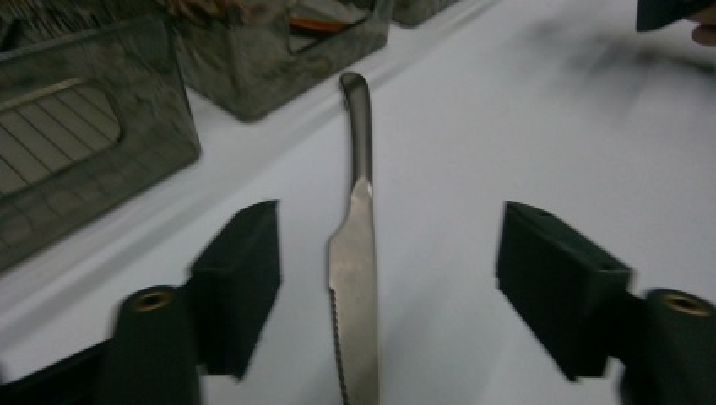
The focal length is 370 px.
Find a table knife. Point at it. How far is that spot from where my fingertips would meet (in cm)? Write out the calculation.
Where the fingertips would meet: at (389, 226), depth ≈ 11.4 cm
Table knife: at (355, 253), depth ≈ 16.7 cm
Ahead = object depth - fingertip depth = 16.7 - 11.4 = 5.3 cm
Right of the fingertips ≈ -1.1 cm
Down from the fingertips ≈ 1.6 cm
Distance = sqrt(ahead^2 + right^2 + down^2) = sqrt(5.3^2 + (-1.1)^2 + 1.6^2) = 5.6 cm
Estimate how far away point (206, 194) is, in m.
0.18
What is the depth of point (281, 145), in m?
0.21
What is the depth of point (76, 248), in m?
0.16
